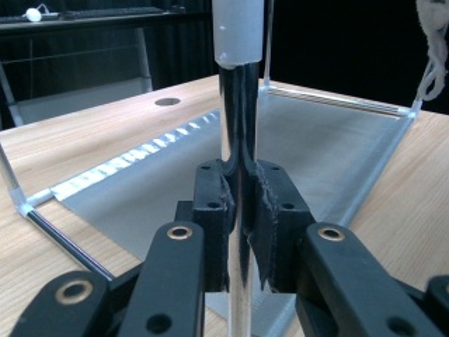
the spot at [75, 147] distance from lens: 420 mm
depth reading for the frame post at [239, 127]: 93 mm
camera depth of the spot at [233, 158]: 96 mm
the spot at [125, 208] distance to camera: 297 mm
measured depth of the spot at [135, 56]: 1807 mm
